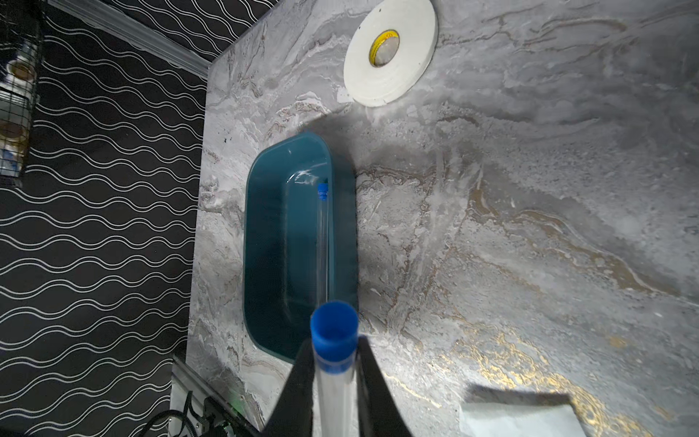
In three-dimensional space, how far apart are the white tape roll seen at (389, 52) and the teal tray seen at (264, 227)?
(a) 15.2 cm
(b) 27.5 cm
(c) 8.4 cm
b
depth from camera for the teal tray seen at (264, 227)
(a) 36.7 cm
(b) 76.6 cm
a
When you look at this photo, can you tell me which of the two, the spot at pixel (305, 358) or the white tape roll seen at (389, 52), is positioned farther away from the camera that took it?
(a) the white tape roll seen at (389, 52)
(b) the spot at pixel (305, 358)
a
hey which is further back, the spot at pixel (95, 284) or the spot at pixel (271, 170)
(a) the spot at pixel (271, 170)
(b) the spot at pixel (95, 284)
b
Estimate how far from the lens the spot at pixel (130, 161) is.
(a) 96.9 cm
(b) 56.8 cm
b
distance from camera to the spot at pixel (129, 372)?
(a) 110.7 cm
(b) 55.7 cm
b
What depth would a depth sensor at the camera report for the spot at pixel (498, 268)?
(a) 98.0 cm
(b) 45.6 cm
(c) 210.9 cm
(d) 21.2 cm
d
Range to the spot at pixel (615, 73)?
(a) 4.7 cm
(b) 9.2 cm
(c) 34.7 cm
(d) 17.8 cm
d
